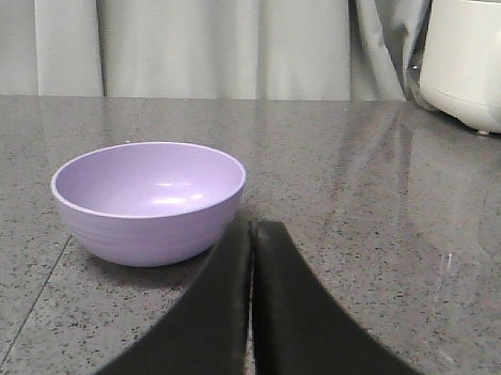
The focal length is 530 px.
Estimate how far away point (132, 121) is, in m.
0.702
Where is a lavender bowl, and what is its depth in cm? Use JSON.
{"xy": [150, 203], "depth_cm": 42.8}
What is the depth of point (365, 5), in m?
0.801
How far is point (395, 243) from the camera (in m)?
0.419
